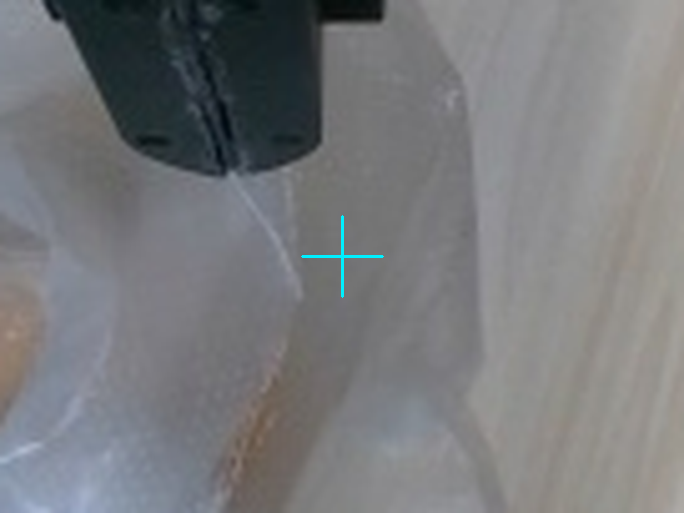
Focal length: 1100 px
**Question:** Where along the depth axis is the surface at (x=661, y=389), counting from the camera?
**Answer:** 32.3 centimeters

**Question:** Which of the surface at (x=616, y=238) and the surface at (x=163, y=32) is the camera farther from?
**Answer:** the surface at (x=616, y=238)

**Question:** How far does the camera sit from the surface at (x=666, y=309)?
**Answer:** 31.6 centimeters

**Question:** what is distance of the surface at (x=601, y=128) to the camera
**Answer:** 29.7 centimeters

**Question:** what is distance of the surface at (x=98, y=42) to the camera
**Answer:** 8.8 centimeters

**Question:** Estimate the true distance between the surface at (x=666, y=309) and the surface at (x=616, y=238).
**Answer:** 2.7 centimeters

